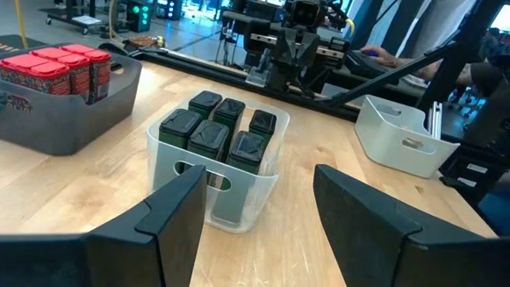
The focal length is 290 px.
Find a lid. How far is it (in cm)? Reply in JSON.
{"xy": [181, 123], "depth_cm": 29.8}
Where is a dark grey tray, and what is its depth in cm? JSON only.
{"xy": [64, 123], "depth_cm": 31.8}
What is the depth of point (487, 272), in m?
0.039
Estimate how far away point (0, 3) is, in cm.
422.5
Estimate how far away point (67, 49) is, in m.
0.419
